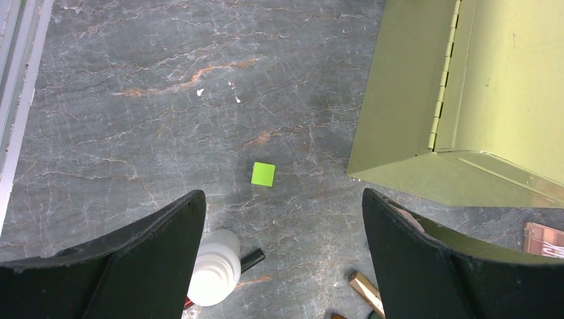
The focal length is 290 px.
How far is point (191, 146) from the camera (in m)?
0.345
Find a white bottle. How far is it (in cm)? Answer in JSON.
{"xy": [216, 274], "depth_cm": 19.0}
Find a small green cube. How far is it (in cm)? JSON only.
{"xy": [263, 169], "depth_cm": 32.9}
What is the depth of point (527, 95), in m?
0.189
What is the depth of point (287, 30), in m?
0.386
